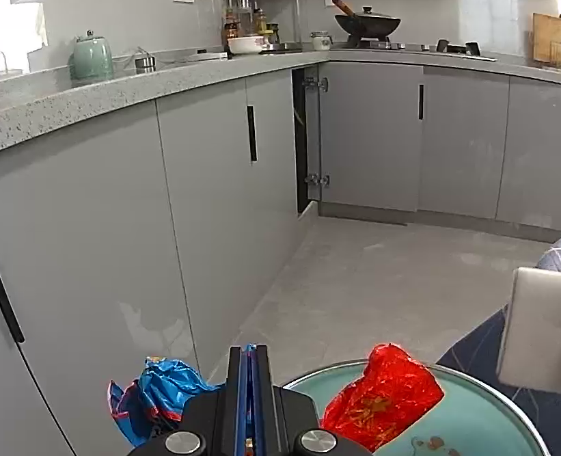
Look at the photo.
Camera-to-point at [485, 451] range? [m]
0.260 m

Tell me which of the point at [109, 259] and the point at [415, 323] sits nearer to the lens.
the point at [109, 259]

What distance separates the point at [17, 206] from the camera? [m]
0.438 m

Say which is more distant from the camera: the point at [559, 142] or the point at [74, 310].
the point at [559, 142]

